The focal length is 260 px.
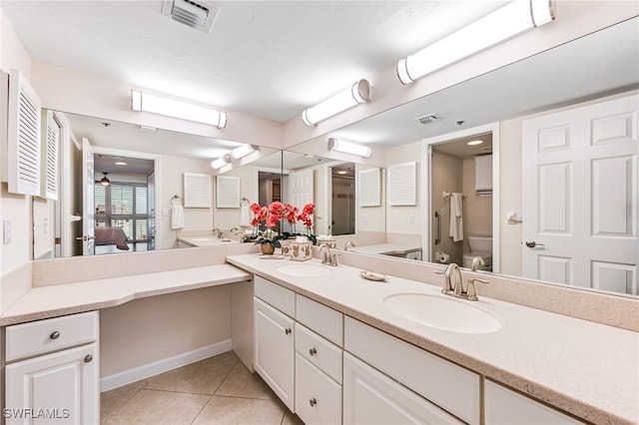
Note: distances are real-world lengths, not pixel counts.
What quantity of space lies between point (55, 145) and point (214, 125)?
99 cm

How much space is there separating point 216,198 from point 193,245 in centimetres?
45

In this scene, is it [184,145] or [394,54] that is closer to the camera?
[394,54]

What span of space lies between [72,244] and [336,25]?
6.82ft

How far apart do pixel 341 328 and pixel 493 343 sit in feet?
1.85

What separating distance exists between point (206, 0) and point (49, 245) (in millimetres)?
1674

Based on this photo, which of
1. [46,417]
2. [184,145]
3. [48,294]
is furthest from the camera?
[184,145]

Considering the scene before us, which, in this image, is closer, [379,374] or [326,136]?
[379,374]

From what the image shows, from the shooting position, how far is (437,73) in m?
1.43

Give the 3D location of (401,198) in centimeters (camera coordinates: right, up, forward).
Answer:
(53, 9, 168)

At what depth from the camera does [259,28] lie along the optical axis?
1337mm

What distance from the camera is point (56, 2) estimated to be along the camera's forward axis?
1148 millimetres

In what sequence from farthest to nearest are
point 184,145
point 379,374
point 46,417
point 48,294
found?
point 184,145 > point 48,294 > point 46,417 > point 379,374

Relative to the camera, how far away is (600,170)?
959 millimetres

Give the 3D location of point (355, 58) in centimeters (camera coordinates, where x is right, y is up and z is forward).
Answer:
(22, 94, 158)

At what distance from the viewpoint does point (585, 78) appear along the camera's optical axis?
3.29 feet

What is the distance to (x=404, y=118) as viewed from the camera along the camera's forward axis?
162 centimetres

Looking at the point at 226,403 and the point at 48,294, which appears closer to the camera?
the point at 48,294

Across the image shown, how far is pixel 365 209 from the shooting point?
1976 millimetres

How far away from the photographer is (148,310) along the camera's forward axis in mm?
1972

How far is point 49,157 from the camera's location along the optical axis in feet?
5.02

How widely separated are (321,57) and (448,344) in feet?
5.26

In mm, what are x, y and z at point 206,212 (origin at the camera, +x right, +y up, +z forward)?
(-978, -4, 2232)
